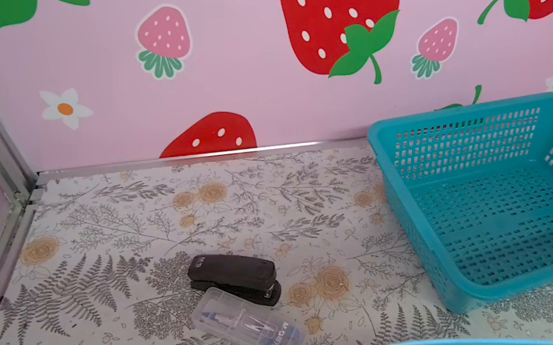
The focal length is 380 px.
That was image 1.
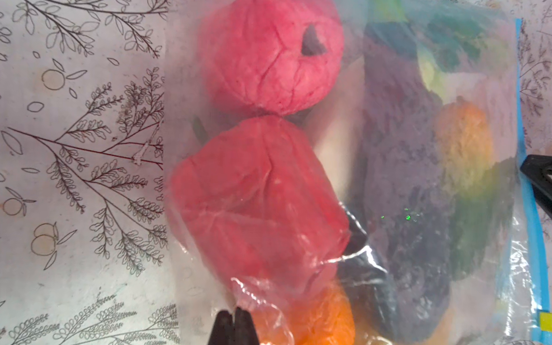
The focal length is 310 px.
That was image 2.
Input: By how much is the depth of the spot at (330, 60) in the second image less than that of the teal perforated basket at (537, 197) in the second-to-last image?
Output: 0.391 m
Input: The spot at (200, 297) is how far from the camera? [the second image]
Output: 0.173 m
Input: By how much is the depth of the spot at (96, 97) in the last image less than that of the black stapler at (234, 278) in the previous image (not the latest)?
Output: 0.299 m
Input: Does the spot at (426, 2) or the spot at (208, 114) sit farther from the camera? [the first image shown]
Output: the spot at (208, 114)
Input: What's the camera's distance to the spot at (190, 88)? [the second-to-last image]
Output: 0.597 m
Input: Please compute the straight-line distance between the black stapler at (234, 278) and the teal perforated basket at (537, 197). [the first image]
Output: 0.462 m
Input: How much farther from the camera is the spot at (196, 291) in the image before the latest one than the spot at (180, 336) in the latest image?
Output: 0.305 m
